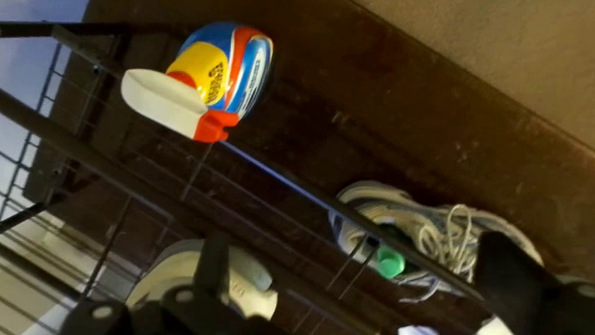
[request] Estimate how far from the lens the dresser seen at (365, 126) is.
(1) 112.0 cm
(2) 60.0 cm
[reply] (2)
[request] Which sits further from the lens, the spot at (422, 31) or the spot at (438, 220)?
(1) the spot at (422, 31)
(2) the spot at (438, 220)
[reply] (1)
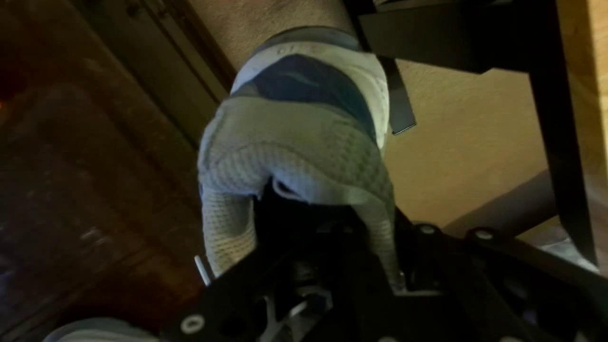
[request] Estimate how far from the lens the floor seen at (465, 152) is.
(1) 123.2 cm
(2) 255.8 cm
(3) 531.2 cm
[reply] (1)
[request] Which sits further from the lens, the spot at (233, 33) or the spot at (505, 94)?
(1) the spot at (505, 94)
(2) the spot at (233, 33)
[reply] (1)
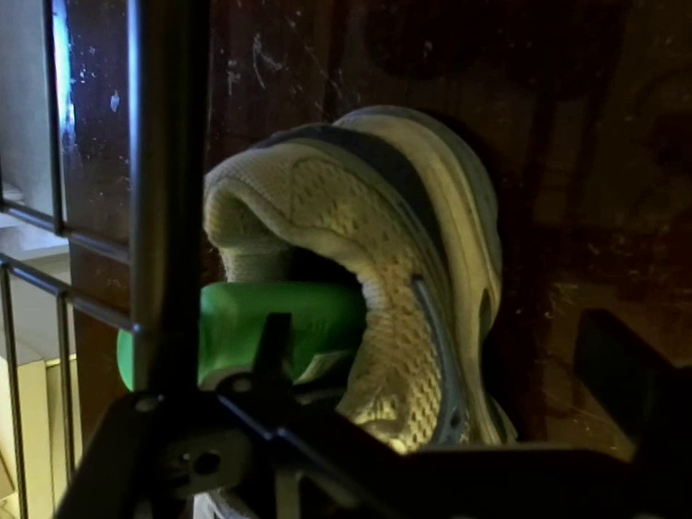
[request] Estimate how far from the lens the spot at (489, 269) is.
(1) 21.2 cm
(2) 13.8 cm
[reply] (1)
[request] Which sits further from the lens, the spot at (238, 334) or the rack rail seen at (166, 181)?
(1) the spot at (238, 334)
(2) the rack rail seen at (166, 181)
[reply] (1)
